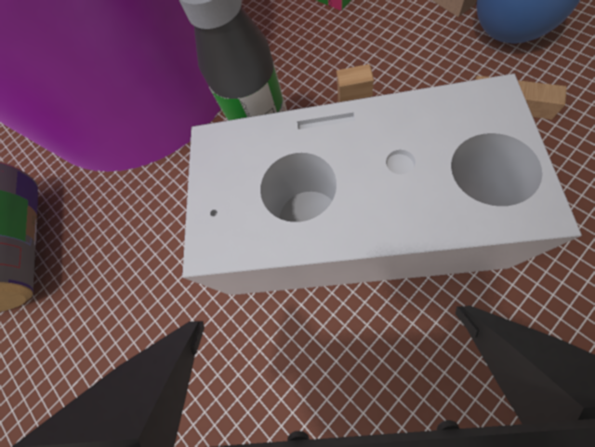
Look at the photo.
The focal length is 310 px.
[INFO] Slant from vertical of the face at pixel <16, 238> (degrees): 0
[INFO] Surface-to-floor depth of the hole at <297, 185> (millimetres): 53
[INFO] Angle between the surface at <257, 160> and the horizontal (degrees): 0
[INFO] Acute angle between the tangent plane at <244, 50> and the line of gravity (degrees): 20
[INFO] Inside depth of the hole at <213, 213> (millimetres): 5
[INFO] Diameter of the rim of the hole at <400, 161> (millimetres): 16
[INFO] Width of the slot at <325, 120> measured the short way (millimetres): 6
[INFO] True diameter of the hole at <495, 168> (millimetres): 44
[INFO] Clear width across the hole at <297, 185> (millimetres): 45
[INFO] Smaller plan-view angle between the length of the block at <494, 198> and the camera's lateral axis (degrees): 4
